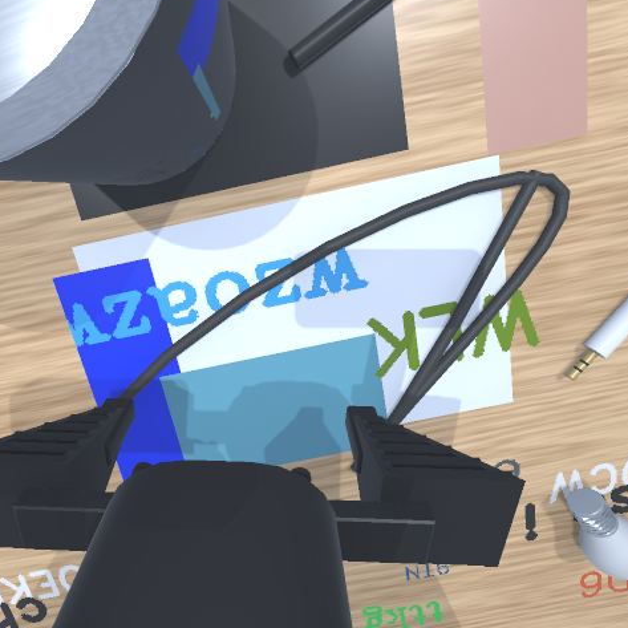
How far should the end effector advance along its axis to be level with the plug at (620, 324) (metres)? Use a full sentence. In the gripper's forward direction, the gap from the tips to the plug at (620, 324) measures 0.034 m.
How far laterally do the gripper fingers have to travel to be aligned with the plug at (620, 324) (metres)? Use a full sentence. To be in line with the plug at (620, 324), the fingertips should slide 0.146 m to the right.
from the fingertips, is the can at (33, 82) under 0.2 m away Yep
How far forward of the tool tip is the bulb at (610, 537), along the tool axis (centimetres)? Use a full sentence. Ignoring sideways offset, the bulb at (610, 537) is ahead of the fingertips along the gripper's pointing direction by 1.2 cm.
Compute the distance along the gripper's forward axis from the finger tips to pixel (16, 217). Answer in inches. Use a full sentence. The along-axis distance from the fingertips to pixel (16, 217) works out to 1.4 in.
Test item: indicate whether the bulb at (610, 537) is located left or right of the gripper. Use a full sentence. From the hand's current position, the bulb at (610, 537) is to the right.
